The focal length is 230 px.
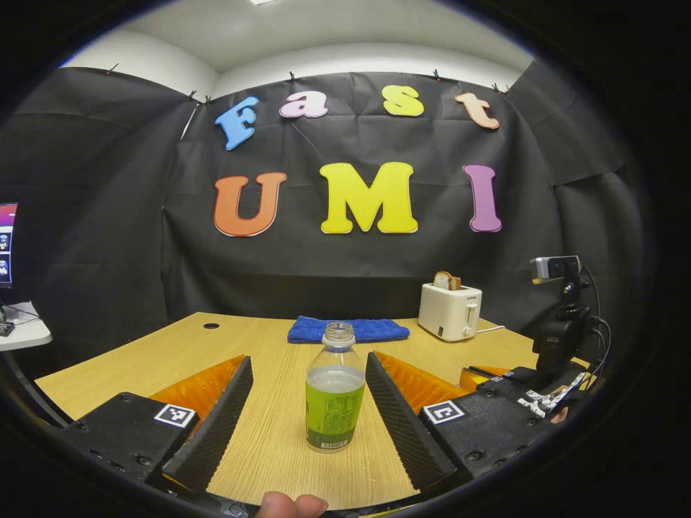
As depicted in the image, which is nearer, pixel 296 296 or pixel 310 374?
pixel 310 374

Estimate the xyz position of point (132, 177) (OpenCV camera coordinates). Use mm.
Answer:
(-829, -393, 563)

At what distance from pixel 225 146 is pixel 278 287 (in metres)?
0.743

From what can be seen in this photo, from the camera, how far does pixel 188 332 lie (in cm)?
51.1

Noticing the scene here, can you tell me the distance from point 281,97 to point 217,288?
104.0 centimetres

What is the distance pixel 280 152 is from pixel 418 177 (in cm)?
53.7

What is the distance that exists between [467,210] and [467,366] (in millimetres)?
604

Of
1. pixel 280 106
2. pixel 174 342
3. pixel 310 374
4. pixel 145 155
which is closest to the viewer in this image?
pixel 310 374

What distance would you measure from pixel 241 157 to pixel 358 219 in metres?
0.564

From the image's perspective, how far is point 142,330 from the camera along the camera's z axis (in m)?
0.592

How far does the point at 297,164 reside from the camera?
2.570ft

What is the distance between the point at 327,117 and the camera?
78.6 centimetres

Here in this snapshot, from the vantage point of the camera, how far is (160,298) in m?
0.697

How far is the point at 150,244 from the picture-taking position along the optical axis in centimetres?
66.7

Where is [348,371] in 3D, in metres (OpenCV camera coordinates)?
(0.007, 0.111, 0.179)

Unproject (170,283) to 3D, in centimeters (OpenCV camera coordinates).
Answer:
(-70.5, 11.5, 73.6)

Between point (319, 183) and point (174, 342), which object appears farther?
point (319, 183)

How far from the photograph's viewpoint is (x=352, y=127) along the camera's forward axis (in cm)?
77.9

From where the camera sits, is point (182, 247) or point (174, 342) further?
point (182, 247)

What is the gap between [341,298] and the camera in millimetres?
743

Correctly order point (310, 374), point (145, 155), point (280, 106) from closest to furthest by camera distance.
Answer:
1. point (310, 374)
2. point (145, 155)
3. point (280, 106)

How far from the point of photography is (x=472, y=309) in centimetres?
53.5

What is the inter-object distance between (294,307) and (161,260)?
60.3 centimetres
